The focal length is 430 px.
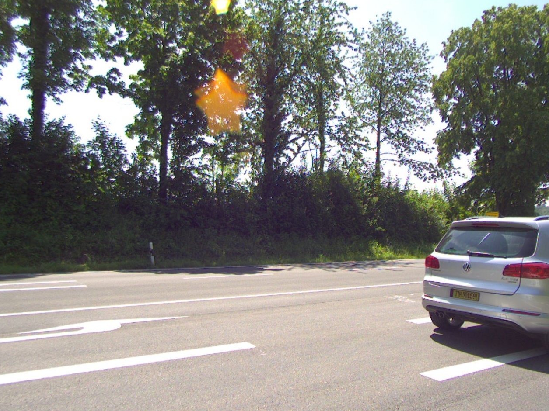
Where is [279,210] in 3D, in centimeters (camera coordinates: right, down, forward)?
(25, 30, 2433)

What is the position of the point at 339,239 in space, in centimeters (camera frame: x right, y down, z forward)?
(389, 197, 2609)

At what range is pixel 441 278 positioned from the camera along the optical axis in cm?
508

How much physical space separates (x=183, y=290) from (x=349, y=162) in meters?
23.6

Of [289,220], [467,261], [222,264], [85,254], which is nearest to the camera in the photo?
[467,261]

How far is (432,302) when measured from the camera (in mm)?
5045

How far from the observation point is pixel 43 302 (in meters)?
7.31

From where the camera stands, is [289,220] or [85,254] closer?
[85,254]

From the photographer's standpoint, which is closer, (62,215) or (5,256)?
(5,256)

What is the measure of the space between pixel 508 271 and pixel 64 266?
523 inches

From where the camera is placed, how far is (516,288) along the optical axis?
477 centimetres

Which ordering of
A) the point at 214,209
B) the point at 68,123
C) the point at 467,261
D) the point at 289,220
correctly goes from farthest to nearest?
the point at 289,220
the point at 214,209
the point at 68,123
the point at 467,261

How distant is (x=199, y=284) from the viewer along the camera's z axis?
9.84 m

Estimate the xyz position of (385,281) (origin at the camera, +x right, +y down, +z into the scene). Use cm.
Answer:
(145, 96, 572)

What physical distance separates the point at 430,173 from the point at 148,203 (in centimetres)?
1944

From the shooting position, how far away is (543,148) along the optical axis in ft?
99.9

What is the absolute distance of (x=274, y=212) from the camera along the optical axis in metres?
24.2

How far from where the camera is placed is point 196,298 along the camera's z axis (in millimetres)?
8155

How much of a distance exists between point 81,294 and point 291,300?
4.12m

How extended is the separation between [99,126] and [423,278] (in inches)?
722

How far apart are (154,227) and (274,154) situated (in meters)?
10.1

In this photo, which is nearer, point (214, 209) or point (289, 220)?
point (214, 209)

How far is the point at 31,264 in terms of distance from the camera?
44.1 ft
